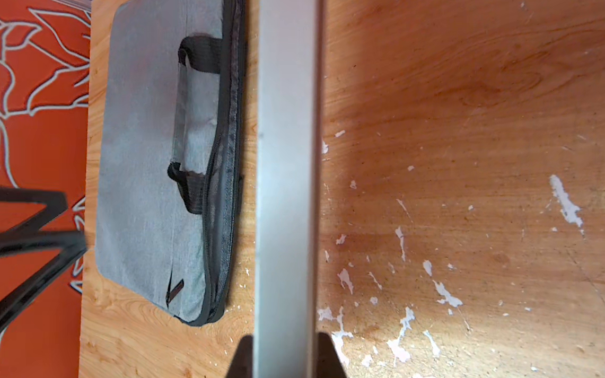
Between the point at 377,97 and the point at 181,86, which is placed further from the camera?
the point at 181,86

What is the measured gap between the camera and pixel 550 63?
0.706 ft

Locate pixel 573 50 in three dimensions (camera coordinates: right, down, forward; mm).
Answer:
(158, -76, 208)

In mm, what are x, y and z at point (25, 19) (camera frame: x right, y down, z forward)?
(-560, -319, 668)

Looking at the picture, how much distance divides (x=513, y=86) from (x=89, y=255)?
728mm

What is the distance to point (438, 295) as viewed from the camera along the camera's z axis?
0.259m

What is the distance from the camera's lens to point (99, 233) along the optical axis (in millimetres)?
557

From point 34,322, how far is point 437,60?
79.1 centimetres

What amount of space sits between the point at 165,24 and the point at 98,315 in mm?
485

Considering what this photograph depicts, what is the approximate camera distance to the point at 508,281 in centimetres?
23.2

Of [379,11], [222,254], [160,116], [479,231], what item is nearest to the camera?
[479,231]

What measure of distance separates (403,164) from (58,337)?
744mm

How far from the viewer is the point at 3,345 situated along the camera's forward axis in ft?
2.074

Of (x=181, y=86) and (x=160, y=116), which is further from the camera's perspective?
(x=160, y=116)

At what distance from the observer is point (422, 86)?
26.4 cm

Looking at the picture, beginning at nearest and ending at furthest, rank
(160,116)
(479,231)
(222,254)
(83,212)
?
(479,231), (222,254), (160,116), (83,212)

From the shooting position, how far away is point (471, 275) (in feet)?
0.807

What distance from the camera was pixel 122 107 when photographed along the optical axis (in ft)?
1.719

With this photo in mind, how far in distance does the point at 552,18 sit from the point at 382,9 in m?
0.119

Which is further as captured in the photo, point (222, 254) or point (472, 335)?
point (222, 254)

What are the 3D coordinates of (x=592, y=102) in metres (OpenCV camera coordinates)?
(0.163, -0.046, 0.204)

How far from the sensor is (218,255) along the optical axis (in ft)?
1.260

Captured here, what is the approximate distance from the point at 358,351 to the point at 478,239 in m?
0.128
